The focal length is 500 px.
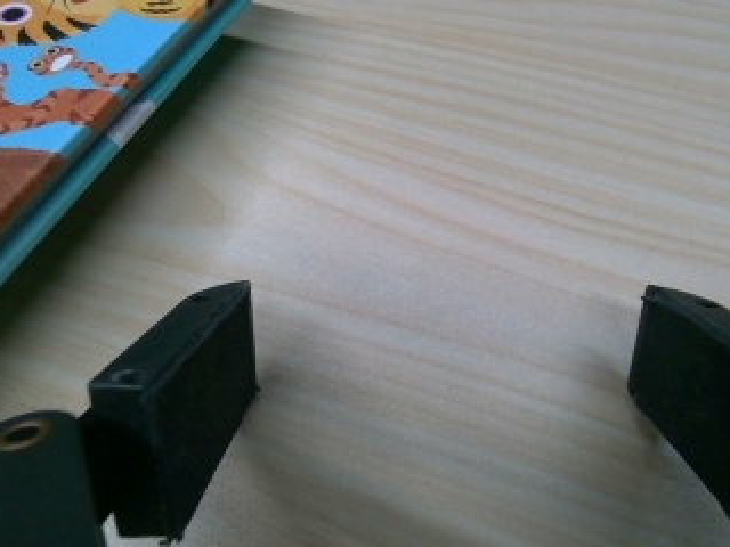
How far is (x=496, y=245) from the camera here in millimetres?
117

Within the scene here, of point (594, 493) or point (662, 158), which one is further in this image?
point (662, 158)

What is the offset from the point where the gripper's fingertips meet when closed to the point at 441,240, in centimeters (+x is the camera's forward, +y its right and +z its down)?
(0.6, 0.3, -1.4)

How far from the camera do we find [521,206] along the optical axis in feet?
0.399

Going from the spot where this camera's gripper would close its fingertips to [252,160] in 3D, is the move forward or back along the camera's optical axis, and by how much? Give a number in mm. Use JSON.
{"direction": "forward", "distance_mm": 22}

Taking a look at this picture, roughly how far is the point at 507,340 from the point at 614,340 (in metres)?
0.023

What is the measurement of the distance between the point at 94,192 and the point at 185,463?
91 mm

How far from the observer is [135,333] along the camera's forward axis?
0.110 metres

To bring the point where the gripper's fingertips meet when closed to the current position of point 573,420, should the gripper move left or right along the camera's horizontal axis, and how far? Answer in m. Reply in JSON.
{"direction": "right", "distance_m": 0.026}

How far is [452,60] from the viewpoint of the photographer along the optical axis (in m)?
0.150

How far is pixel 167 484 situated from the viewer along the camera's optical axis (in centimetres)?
6.2

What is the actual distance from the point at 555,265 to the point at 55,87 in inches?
4.48

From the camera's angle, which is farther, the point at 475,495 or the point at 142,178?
the point at 142,178

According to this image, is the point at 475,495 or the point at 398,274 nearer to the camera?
the point at 475,495

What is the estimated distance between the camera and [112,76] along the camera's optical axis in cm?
10.6

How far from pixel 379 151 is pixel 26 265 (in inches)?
3.54

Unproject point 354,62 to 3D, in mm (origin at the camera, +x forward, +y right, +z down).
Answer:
(151, -3, -64)

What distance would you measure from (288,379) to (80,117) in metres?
0.066

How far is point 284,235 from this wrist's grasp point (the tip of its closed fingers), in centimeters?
3.9

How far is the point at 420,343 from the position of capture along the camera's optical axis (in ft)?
0.345

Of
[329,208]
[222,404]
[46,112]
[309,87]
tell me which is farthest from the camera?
[309,87]

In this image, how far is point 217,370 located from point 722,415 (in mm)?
72

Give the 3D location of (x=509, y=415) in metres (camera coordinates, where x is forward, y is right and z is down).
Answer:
(0.096, 0.029, 0.028)

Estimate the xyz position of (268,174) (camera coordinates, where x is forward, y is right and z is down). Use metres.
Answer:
(0.131, -0.025, -0.026)

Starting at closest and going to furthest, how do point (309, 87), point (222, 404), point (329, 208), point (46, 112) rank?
point (222, 404)
point (46, 112)
point (329, 208)
point (309, 87)

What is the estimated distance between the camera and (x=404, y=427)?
0.097m

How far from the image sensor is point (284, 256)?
0.118 metres
